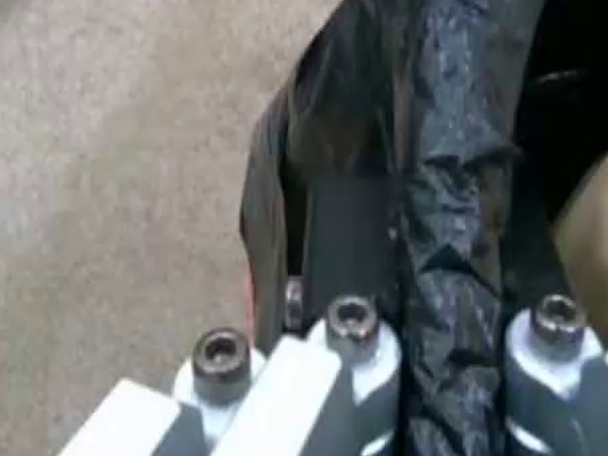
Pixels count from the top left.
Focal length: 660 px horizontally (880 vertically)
If you measured straight from pixel (211,124) to pixel (297,12) with a ruler, what would you get? Measure in mm. Use a full sentence. Pixel (297,12) lies at a distance from pixel (211,124) of about 117 mm.
Are the camera and pixel (124,22) separated by more than 420 mm? (yes/no) Yes
Which is farther from the spot the photo was taken from, pixel (297,12) or pixel (41,180)? Use a full sentence. Between pixel (297,12) and pixel (41,180), the one lying at greater depth is pixel (297,12).
Can you measure pixel (174,143) to pixel (143,6)? Measure in mm. Use a full sentence. The vector from pixel (174,143) to pixel (143,6) has a length of 108 mm.
